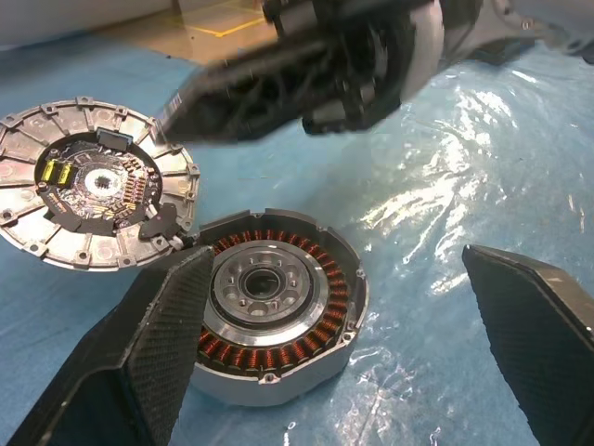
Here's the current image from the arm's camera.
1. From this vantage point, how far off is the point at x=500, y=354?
8.6 cm
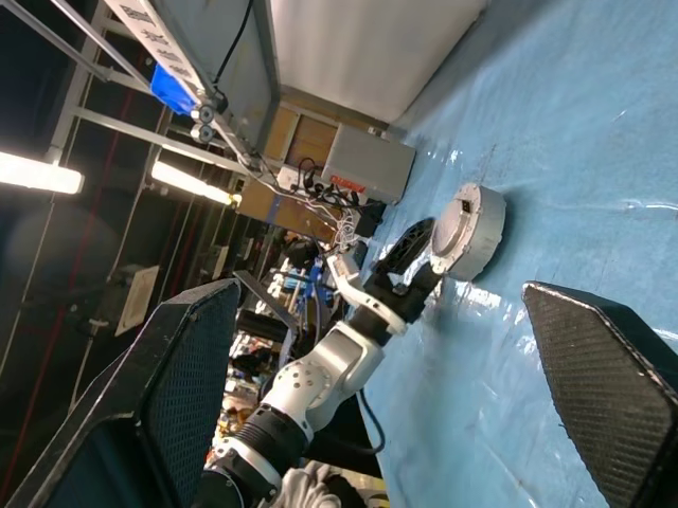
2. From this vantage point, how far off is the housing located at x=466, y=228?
36.7 cm
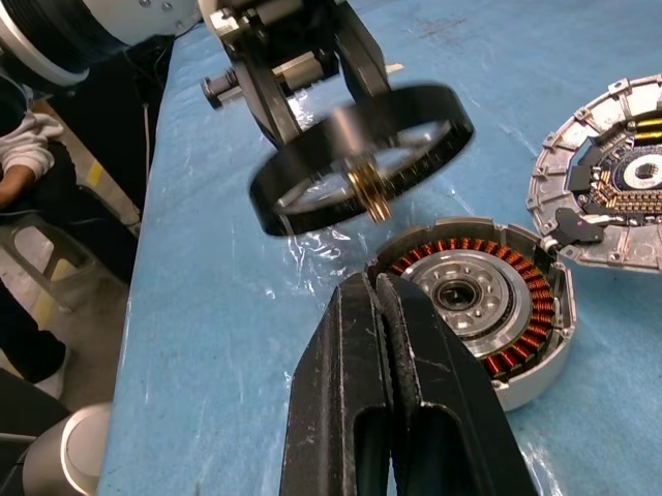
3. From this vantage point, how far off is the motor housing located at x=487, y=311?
17.0 cm
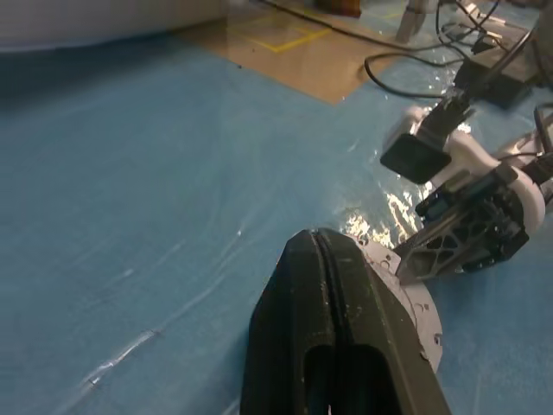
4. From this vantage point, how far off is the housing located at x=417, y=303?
18.4 cm
